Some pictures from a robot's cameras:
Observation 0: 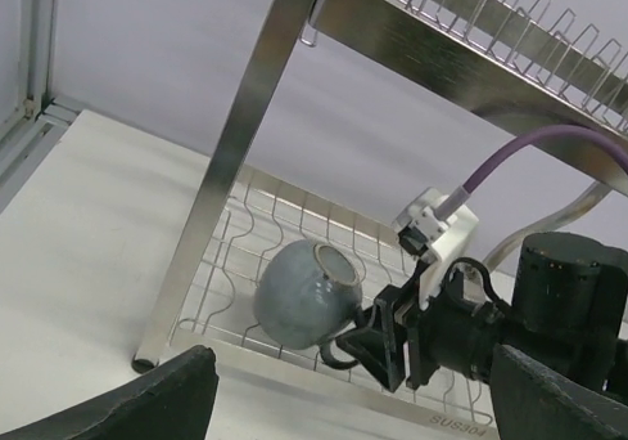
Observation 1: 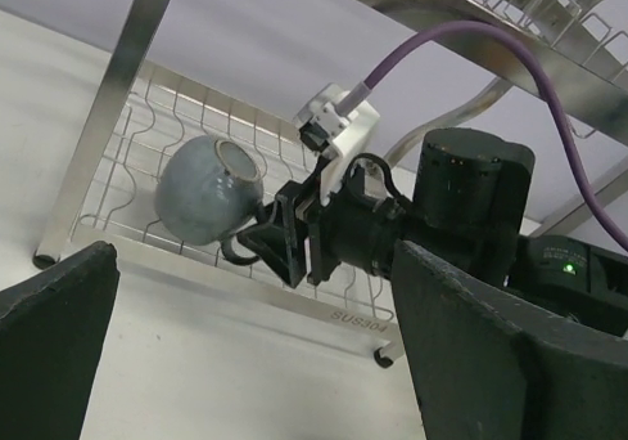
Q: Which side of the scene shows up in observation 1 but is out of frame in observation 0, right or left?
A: Right
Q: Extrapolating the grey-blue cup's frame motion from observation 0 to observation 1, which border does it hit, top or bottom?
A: Top
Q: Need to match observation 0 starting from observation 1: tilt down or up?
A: Up
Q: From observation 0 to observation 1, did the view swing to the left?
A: No
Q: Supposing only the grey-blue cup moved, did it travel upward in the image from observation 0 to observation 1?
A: Yes
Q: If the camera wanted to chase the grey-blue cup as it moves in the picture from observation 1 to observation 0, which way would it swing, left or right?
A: Right
